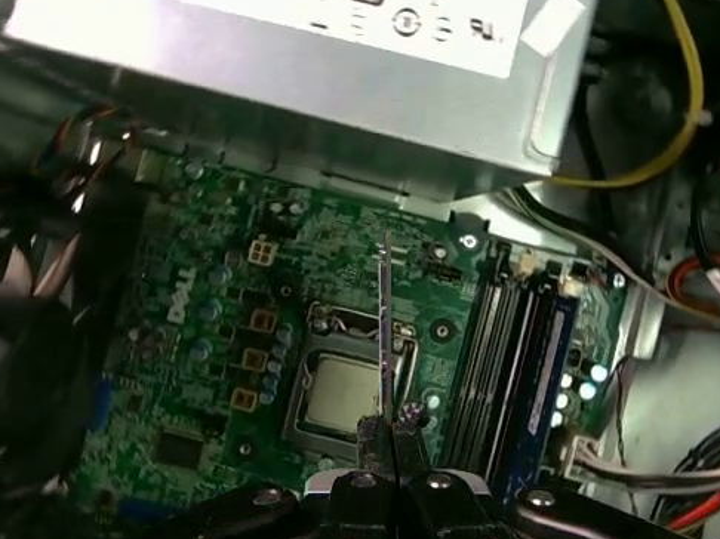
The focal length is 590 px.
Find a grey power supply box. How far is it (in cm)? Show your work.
Location: (371, 15)
Edges: (6, 24), (588, 24)
Apparent size = 588 - 6 = 582 px
Real size ≈ 13.3 cm
Depth = focal length · real size / apparent size = 590 · 13.3 / 582 = 13.5 cm
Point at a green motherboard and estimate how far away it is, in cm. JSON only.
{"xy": [242, 378], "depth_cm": 27.2}
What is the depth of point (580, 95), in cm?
28.7
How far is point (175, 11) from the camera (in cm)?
13.3
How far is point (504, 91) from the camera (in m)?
0.134
